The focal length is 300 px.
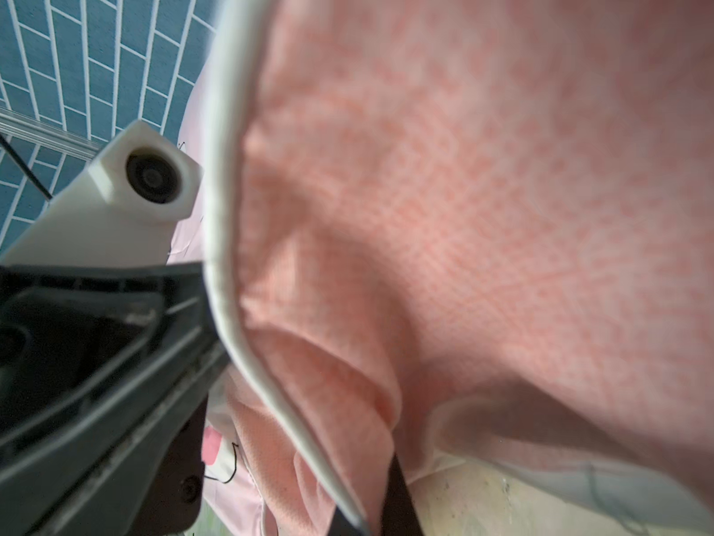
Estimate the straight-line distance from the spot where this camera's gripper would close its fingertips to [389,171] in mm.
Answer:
82

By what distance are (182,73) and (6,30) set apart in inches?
10.20

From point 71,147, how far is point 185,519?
2.998 feet

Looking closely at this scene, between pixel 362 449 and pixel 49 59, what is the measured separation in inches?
32.39

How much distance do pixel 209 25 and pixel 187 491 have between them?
0.601 meters

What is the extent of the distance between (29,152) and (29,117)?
2.69 inches

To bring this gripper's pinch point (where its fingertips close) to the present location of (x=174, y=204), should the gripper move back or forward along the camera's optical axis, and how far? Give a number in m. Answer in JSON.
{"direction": "forward", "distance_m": 0.033}

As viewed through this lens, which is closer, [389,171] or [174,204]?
[389,171]

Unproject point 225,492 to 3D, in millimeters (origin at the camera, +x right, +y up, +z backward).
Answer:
(-111, -177, -252)

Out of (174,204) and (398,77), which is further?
(174,204)

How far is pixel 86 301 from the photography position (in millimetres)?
75

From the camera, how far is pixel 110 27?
0.499 metres

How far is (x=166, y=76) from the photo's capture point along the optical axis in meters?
0.567

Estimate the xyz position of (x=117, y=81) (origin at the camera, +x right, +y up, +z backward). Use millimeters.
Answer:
(-452, 326, -584)

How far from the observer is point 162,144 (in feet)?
0.406

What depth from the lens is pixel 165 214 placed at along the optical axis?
125mm

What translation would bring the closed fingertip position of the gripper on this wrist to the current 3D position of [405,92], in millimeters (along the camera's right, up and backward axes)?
(4, 75, 52)

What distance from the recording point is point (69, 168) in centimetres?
71.5

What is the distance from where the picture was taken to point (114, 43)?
520mm

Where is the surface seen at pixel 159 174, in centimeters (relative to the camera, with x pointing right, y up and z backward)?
(-8.1, 3.6, -12.6)

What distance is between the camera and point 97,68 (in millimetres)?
562

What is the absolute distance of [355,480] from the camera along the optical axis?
2.48 inches
